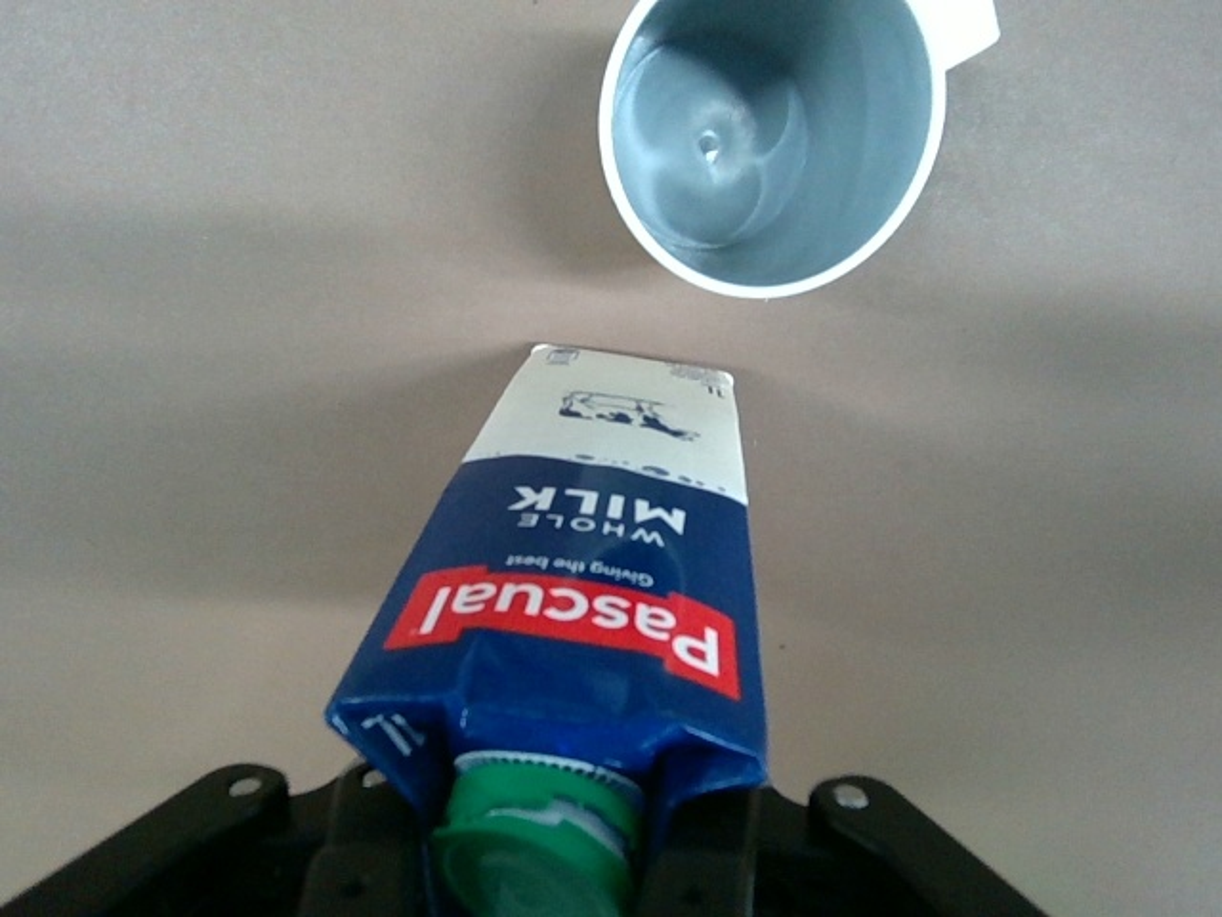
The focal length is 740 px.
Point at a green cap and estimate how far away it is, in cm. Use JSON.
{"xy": [537, 839], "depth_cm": 9.8}
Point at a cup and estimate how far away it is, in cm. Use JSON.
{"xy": [770, 128], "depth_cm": 25.9}
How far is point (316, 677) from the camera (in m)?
0.327
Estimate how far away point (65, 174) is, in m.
0.252
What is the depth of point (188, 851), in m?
0.098
